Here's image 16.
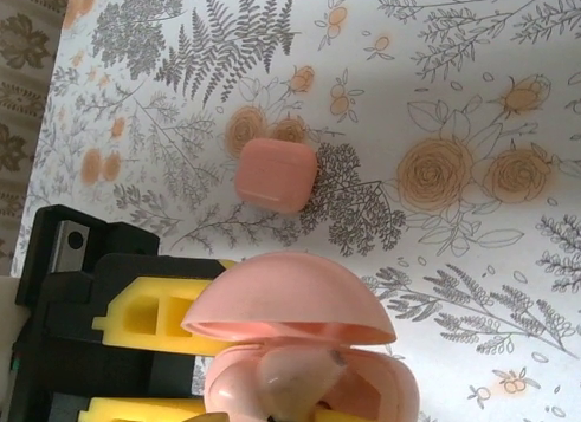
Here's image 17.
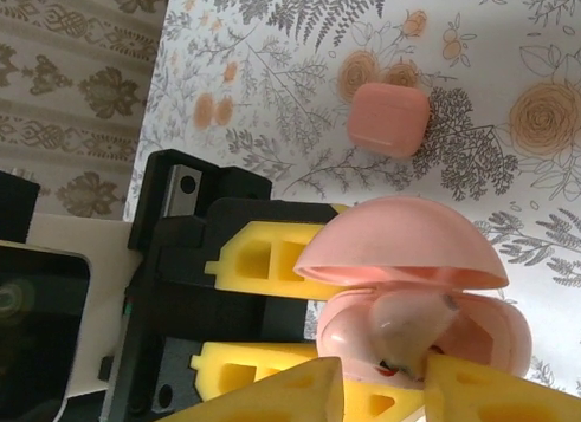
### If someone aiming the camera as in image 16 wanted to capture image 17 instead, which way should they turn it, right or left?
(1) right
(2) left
(2) left

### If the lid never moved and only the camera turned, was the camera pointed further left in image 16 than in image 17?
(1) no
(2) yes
(1) no

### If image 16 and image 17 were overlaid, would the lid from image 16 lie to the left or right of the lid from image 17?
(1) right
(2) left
(2) left

